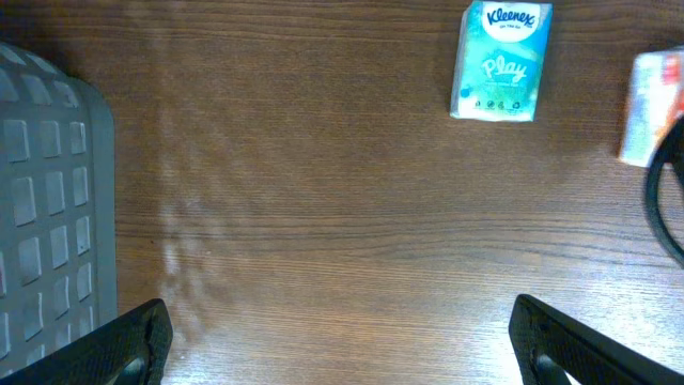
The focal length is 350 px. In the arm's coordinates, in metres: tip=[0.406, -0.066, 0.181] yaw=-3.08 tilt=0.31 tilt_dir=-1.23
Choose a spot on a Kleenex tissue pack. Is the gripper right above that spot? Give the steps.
Kleenex tissue pack: pixel (504, 27)
Where the gripper would land: (362, 197)
Gap right in the image ~ 0.092 m
Gap up in the image ~ 0.121 m
Image right, in the arm's axes = (cos(yaw), sin(yaw)) = (cos(-3.08), sin(-3.08)) = (-0.998, -0.062)
Image up, in the arm's axes = (-sin(yaw), cos(yaw)) = (0.062, -0.998)
Move = gap right * image right + gap up * image up = 0.092 * (-0.998, -0.062) + 0.121 * (0.062, -0.998) = (-0.084, -0.126) m
Goal = tip + move = (0.406, -0.066) + (-0.084, -0.126) = (0.322, -0.192) m
Length of the move = sqrt((-0.084)**2 + (-0.126)**2) = 0.151 m
Lined up (within 0.02 m)? 0.151 >= 0.02, so no
